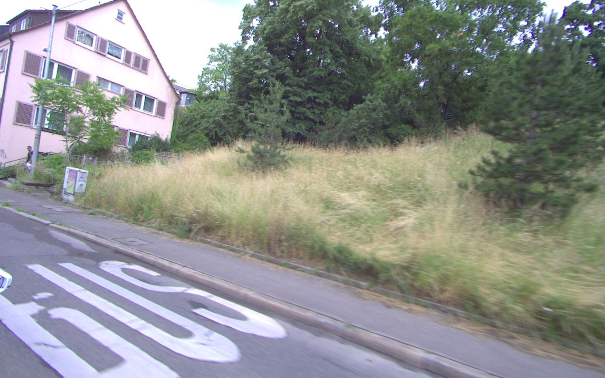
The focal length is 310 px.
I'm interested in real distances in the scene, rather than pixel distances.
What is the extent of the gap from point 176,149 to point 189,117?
25.2ft

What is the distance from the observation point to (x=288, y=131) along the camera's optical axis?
23.0 meters

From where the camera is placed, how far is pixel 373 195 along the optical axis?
9.71 meters

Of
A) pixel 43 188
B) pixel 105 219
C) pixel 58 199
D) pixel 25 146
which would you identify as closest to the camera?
pixel 105 219

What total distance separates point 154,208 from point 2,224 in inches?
136

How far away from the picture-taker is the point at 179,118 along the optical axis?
33.3 meters

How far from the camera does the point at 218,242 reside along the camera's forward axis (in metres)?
7.76

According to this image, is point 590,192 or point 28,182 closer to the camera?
point 590,192

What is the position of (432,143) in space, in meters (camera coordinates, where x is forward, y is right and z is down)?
(18.03, 7.47, -3.01)

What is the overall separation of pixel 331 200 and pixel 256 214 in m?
2.46

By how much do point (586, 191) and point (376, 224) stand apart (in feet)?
16.4

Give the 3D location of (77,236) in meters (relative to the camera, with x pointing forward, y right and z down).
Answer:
(7.33, -5.34, 0.88)

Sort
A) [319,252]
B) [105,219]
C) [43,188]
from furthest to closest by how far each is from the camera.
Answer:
[43,188] → [105,219] → [319,252]

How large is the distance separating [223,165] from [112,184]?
5.60 metres

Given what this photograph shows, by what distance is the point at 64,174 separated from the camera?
13.5 metres

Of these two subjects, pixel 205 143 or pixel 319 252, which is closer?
pixel 319 252

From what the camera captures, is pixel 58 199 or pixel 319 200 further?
pixel 58 199

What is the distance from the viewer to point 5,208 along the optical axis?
9.93 metres

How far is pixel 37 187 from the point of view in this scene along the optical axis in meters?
14.7

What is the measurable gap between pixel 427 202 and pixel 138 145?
22.3 m

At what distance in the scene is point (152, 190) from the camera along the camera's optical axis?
395 inches

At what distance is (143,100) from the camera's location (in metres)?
24.6

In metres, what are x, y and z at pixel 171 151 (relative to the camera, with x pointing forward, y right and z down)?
(26.41, -11.27, -3.79)
